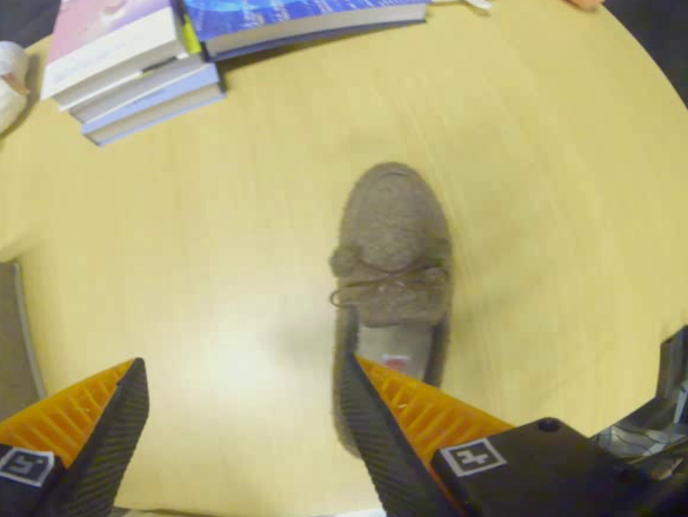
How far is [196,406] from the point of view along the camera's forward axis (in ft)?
0.990

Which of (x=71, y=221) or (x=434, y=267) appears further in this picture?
(x=71, y=221)

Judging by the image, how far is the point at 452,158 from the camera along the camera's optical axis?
34.5 cm

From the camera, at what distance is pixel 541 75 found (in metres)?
0.360

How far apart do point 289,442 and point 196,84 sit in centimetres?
39.8

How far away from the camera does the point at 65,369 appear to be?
1.009 feet

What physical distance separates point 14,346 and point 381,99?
48.8 centimetres

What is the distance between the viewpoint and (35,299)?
0.324 m

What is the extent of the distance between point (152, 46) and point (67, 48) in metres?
0.130

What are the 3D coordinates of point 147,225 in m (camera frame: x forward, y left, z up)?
(0.337, 0.188, 0.035)

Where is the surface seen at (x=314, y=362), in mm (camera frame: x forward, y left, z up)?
(312, 21, -99)

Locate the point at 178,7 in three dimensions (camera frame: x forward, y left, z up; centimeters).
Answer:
(30.6, 16.2, 31.4)

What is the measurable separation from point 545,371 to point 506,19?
1.517 feet

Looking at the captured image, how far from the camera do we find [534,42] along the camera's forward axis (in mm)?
371

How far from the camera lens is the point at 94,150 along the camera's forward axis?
1.178 ft

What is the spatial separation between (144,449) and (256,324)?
0.607 feet

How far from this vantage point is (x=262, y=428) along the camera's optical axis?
0.299m

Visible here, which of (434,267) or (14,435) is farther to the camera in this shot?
(434,267)

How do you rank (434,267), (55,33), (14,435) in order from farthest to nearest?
(55,33) > (434,267) > (14,435)

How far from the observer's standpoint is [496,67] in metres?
0.364

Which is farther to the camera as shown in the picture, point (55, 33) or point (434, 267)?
point (55, 33)

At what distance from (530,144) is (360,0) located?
0.801 ft

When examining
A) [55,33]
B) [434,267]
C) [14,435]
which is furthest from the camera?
[55,33]
